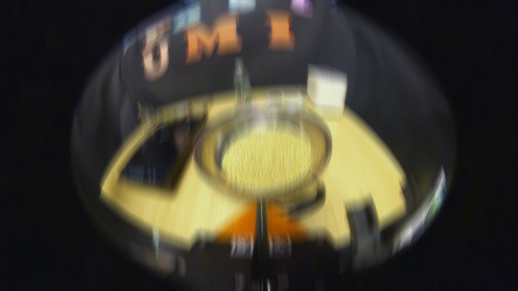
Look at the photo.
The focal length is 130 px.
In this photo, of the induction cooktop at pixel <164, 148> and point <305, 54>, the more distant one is point <305, 54>.
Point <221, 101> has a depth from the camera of 0.629 m.
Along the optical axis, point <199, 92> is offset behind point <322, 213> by 0.528 m.
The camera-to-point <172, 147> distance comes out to 0.260 m.
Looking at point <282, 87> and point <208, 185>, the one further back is point <282, 87>.
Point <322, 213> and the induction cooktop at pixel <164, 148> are 0.368 m apart.
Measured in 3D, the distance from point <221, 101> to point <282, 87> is 0.390 m.
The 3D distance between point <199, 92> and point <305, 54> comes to 0.720 m.
